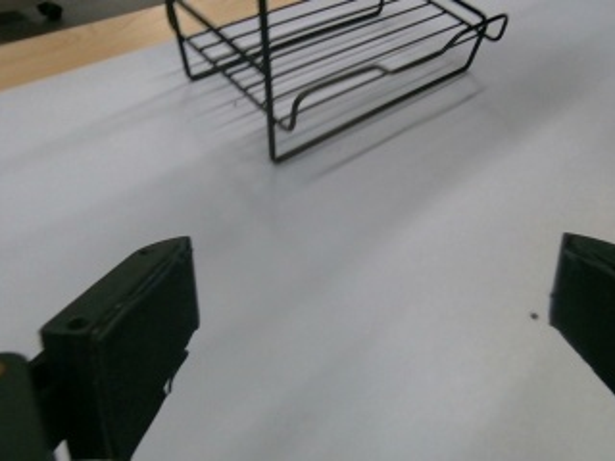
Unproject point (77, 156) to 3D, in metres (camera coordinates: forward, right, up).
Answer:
(0.261, -0.139, 0.045)

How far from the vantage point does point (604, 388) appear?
18.5 centimetres

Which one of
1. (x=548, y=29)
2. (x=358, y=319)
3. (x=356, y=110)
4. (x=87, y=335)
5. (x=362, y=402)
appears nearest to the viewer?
(x=87, y=335)

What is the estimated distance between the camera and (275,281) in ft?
0.703

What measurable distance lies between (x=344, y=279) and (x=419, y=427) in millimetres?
77

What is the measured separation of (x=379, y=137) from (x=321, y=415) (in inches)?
7.22

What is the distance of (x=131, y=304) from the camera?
7.0cm

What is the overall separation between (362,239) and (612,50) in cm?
33.7

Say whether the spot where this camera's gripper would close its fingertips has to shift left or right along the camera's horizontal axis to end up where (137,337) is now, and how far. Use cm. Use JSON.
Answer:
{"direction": "left", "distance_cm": 4.4}

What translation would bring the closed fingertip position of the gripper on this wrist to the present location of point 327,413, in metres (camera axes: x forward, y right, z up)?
(0.064, -0.007, -0.070)

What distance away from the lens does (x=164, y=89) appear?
304 millimetres

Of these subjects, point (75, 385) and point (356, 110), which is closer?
point (75, 385)

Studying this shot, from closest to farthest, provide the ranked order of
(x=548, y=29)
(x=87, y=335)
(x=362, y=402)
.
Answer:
(x=87, y=335) → (x=362, y=402) → (x=548, y=29)

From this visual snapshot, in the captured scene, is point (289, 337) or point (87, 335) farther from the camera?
point (289, 337)

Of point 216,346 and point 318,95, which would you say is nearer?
point 216,346

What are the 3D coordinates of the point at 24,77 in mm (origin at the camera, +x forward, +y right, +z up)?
(331, -217, 118)

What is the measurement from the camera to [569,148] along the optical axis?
28.5cm

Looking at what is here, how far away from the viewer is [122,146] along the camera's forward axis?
0.267m

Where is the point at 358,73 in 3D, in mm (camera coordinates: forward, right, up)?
(326, 41, 123)

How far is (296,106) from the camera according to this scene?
292 millimetres

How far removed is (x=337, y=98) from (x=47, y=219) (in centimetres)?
20.1

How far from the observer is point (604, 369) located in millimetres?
76

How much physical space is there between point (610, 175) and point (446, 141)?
113 millimetres

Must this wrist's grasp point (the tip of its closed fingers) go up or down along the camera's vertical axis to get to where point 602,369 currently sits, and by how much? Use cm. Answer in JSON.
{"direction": "down", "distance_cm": 1.9}

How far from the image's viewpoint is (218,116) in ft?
0.947

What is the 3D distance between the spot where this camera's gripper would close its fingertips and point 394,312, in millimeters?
103

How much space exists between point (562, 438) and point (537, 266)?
8.9cm
